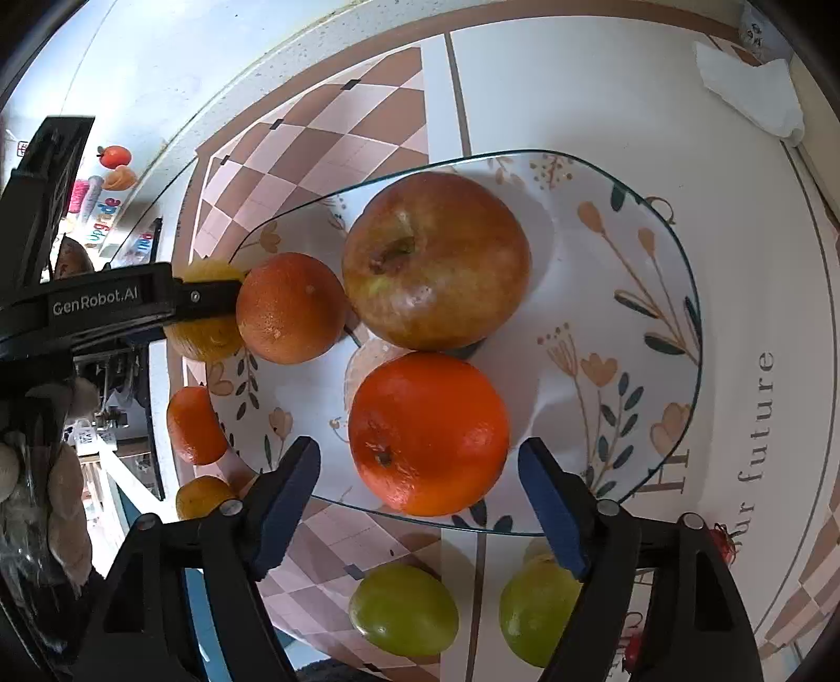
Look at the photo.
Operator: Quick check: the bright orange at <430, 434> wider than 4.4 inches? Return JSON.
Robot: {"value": false}
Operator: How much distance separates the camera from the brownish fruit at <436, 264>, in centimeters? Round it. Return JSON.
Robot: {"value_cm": 9}
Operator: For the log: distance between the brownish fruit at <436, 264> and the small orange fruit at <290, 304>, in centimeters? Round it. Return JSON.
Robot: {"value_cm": 7}
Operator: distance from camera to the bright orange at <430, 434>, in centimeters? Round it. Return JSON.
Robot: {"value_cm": 10}
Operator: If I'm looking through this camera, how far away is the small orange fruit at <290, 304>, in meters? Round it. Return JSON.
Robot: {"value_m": 0.12}
